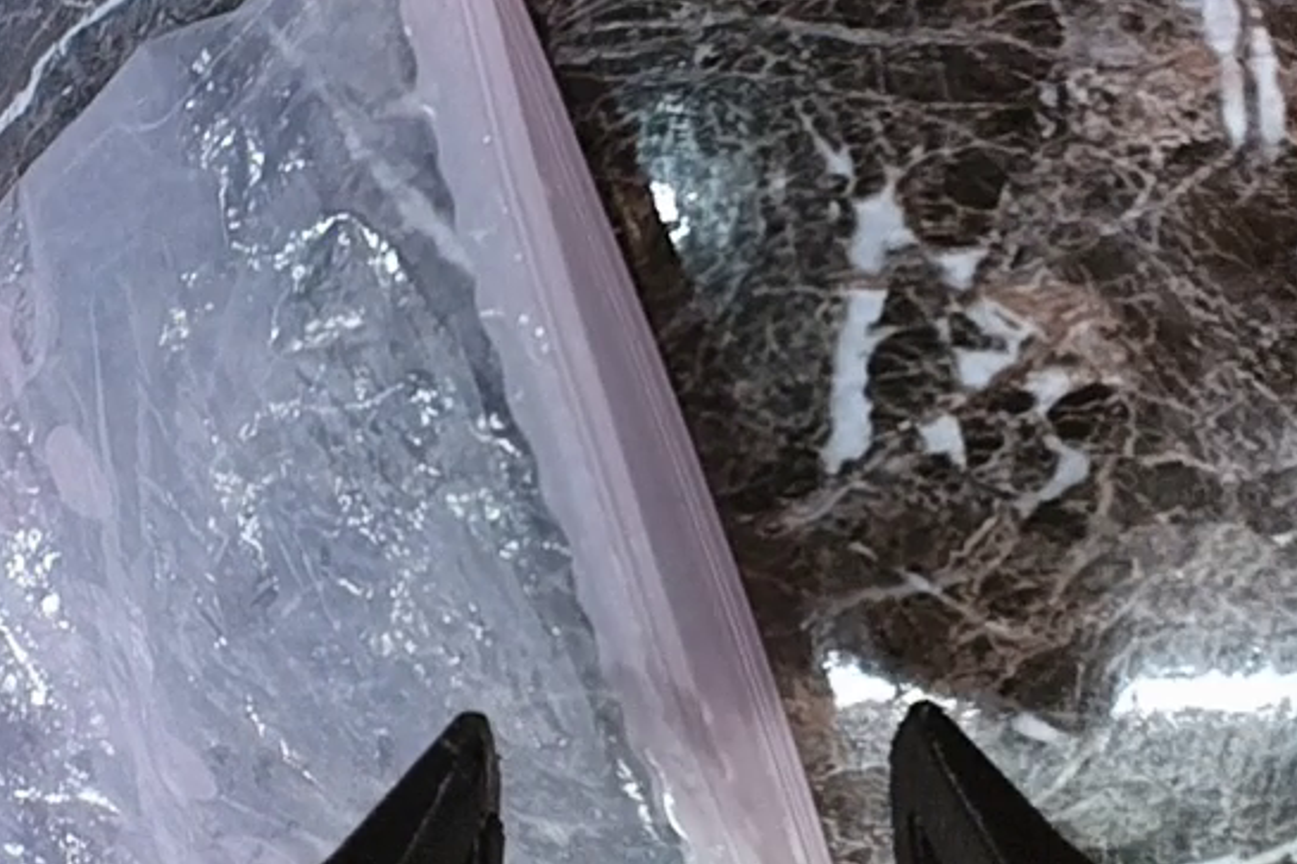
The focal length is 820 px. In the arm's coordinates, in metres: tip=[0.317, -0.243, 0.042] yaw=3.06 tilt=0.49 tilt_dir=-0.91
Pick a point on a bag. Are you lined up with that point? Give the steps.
Bag: pixel (224, 551)
Where the gripper would land: (759, 653)
Gap right in the picture ≈ -0.126 m
Gap up in the picture ≈ -0.002 m
Picture right, in the arm's axes = (cos(yaw), sin(yaw)) = (cos(3.06), sin(3.06)) = (-0.997, 0.082)
Picture up, in the arm's axes = (-sin(yaw), cos(yaw)) = (-0.082, -0.997)
Move = gap right × picture right + gap up × picture up = -0.126 × (-0.997, 0.082) + (-0.002) × (-0.082, -0.997) = (0.126, -0.008) m
Goal = tip + move = (0.317, -0.243) + (0.126, -0.008) = (0.443, -0.251) m
Length of the move = √(0.126² + (-0.008)²) = 0.126 m
Lined up (within 0.02 m)? 0.126 ≥ 0.02, so no
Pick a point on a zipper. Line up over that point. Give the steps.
Zipper: pixel (577, 365)
Where the gripper would land: (759, 653)
Gap right in the picture ≈ -0.029 m
Gap up in the picture ≈ 0.045 m
Picture right, in the arm's axes = (cos(yaw), sin(yaw)) = (cos(3.06), sin(3.06)) = (-0.997, 0.082)
Picture up, in the arm's axes = (-sin(yaw), cos(yaw)) = (-0.082, -0.997)
Move = gap right × picture right + gap up × picture up = -0.029 × (-0.997, 0.082) + 0.045 × (-0.082, -0.997) = (0.025, -0.047) m
Goal = tip + move = (0.317, -0.243) + (0.025, -0.047) = (0.342, -0.290) m
Length of the move = √(0.025² + (-0.047)²) = 0.053 m
Lined up before the move (within 0.02 m)? 0.053 ≥ 0.02, so no
